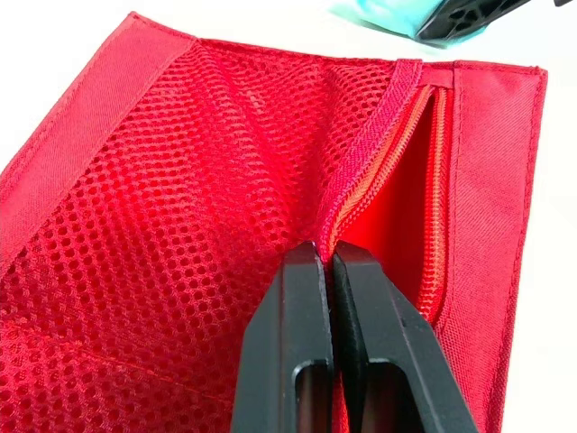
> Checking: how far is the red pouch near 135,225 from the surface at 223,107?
2.1 inches
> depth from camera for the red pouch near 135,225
4.3 inches
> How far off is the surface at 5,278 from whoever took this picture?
3.9 inches
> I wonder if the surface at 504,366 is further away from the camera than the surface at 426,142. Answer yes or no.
no
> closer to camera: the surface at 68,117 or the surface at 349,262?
the surface at 349,262
